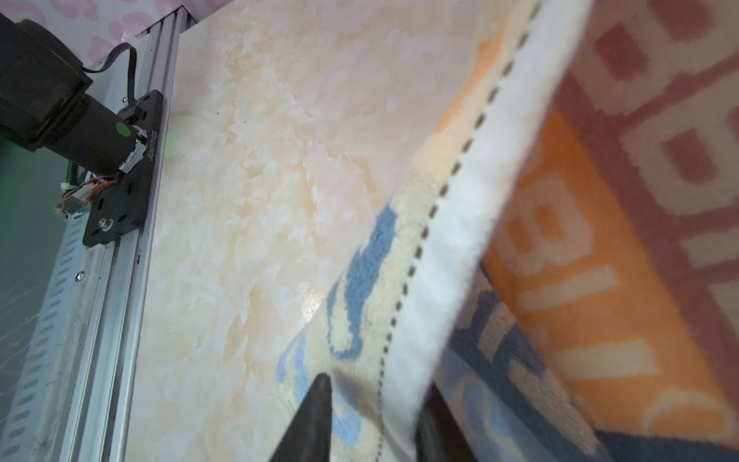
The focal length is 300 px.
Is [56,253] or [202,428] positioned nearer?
[202,428]

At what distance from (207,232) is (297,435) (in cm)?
23.2

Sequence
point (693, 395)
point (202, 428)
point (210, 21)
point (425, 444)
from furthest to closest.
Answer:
point (210, 21)
point (202, 428)
point (693, 395)
point (425, 444)

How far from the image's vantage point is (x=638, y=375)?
0.366ft

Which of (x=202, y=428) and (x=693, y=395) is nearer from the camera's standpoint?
(x=693, y=395)

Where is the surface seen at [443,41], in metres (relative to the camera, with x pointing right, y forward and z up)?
(0.064, 0.252, 0.154)

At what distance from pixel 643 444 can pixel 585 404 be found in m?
0.02

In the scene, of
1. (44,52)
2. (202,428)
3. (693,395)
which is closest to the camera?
(693,395)

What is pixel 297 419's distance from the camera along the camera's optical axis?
0.07m

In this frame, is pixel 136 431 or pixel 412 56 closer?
pixel 136 431

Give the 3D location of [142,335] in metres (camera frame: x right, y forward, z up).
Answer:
(-0.181, 0.239, -0.078)

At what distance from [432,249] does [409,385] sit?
0.03 meters

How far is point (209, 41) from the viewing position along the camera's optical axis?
40.7 cm

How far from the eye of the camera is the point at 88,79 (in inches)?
11.06

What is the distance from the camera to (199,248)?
0.26 meters

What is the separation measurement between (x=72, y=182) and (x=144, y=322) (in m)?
0.20

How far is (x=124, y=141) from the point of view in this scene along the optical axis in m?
0.31

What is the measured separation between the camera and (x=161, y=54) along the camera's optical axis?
1.455 ft

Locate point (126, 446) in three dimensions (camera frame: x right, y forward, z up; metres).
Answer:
(-0.165, 0.206, -0.136)

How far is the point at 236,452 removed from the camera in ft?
0.59

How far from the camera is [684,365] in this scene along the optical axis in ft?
0.34

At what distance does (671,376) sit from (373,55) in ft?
0.93

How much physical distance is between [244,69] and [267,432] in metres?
0.35
